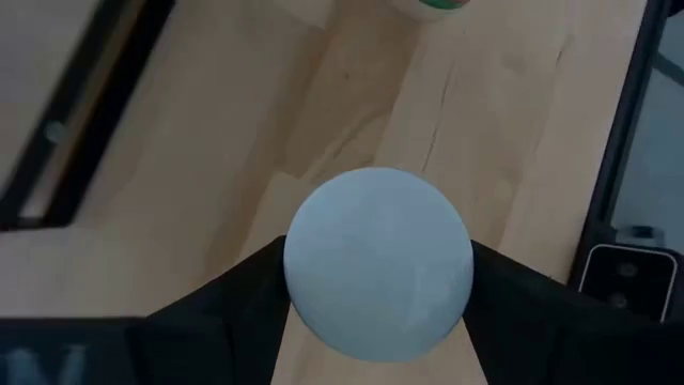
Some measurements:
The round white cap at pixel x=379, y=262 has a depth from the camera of 8.5 centimeters.
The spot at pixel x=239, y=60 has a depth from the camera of 17.4 centimeters.
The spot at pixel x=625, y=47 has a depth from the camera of 24.1 centimeters.
